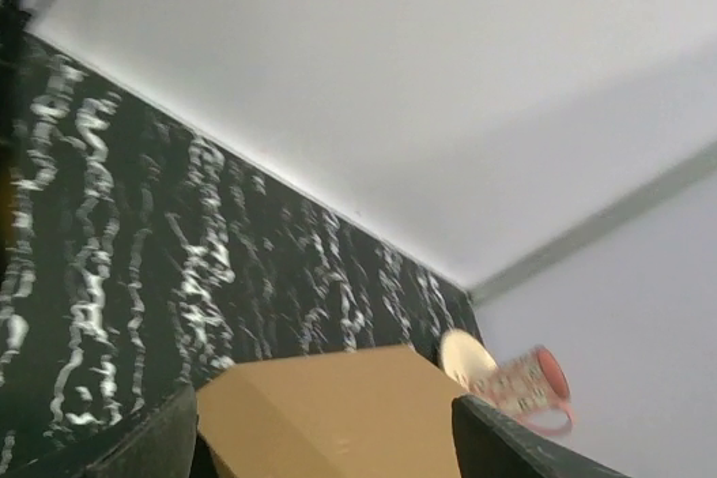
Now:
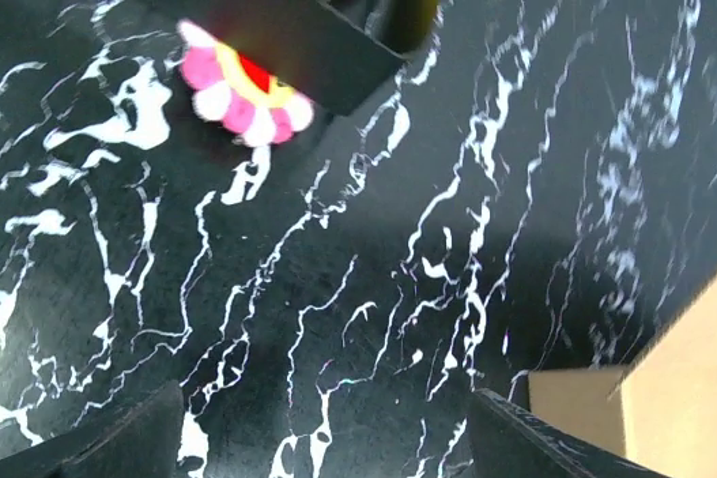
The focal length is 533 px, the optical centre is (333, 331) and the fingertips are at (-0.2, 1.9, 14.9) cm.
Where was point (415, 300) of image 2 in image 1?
[73, 445]
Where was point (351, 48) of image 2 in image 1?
out of view
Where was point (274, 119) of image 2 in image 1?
out of view
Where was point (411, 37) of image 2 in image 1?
out of view
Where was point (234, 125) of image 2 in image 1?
out of view
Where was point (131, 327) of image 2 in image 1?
out of view
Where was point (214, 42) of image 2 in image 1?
out of view
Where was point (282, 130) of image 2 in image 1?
out of view
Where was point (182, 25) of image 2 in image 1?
out of view
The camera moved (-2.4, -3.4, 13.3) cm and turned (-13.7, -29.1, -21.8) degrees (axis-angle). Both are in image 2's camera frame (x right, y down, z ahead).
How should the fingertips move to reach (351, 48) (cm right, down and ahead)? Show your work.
In image 1: out of view, so can't triangulate
Estimated depth ≈ 19.8 cm
Right of the camera = (x - centre x) · depth / focal length = (351 - 333) · 19.8 / 533 = 0.7 cm
Down from the camera = (y - centre y) · depth / focal length = (48 - 331) · 19.8 / 533 = -10.5 cm
Offset = (right, down, depth) - fingertips = (0.7, -10.5, 19.8) - (-0.2, 1.9, 14.9) = (0.9, -12.4, 4.9) cm
Would the fingertips close on that exact spot? no
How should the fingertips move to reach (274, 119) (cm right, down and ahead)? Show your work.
In image 1: out of view, so can't triangulate
Estimated depth ≈ 23.2 cm
Right of the camera = (x - centre x) · depth / focal length = (274 - 333) · 23.2 / 533 = -2.6 cm
Down from the camera = (y - centre y) · depth / focal length = (119 - 331) · 23.2 / 533 = -9.2 cm
Offset = (right, down, depth) - fingertips = (-2.6, -9.2, 23.2) - (-0.2, 1.9, 14.9) = (-2.4, -11.1, 8.3) cm
Would the fingertips close on that exact spot? no
